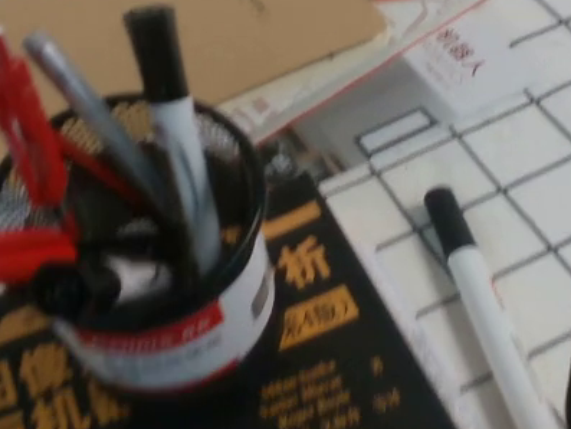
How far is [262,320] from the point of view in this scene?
32.1cm

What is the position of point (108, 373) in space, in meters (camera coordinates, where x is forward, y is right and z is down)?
(0.303, -0.060, 0.054)

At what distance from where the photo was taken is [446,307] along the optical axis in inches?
15.34

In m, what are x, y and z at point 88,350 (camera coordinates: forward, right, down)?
(0.294, -0.065, 0.045)

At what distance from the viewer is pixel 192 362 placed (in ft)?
0.991

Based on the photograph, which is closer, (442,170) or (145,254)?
(145,254)

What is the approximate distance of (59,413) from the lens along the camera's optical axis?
0.348 m

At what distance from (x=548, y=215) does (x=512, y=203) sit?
0.057 ft

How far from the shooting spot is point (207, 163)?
0.991ft

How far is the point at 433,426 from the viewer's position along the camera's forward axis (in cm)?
32.8

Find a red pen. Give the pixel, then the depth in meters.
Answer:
[28, 127], 0.254 meters

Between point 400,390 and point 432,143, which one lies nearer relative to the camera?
point 400,390

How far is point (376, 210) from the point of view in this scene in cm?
42.1

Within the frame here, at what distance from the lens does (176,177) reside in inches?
11.07

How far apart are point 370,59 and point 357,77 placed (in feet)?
0.037

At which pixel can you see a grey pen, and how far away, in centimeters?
(85,104), 26.4 centimeters

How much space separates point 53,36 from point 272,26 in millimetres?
119

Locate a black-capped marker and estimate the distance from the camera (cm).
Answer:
(174, 127), 28.0 cm

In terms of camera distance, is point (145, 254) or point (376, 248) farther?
point (376, 248)

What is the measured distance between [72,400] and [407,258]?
0.158 meters
